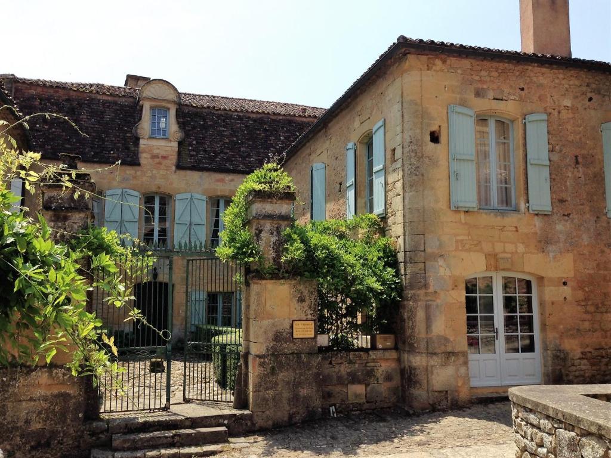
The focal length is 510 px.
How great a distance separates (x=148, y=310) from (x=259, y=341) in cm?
569

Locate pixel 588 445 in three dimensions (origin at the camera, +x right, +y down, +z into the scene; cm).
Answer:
(211, 162, 379)

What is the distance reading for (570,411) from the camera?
398cm

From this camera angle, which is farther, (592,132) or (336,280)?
(592,132)

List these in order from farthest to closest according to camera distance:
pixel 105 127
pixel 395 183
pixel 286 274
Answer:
pixel 105 127 → pixel 395 183 → pixel 286 274

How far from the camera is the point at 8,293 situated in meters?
1.97

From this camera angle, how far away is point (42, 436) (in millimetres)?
5875

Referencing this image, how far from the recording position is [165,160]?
50.9ft

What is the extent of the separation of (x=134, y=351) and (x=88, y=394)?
80 centimetres

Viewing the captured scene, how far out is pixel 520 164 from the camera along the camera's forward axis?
8.45m

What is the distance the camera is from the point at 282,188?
7.12m

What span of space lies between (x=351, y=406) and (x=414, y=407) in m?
0.92

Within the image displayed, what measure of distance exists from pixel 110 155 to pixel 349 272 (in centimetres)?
1040

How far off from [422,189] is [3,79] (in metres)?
13.9

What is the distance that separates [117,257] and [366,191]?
5201 millimetres

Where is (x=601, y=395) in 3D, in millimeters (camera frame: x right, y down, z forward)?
(2753, 1544, 4707)

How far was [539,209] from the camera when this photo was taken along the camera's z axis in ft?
27.1

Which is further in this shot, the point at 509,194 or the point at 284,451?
the point at 509,194

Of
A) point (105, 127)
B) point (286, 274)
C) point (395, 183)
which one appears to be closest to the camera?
point (286, 274)

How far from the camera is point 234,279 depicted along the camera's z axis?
7723 mm

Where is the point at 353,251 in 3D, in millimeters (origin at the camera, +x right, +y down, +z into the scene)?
(740, 354, 7805)

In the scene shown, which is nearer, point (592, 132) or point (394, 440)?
point (394, 440)

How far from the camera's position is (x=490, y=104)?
8367 mm
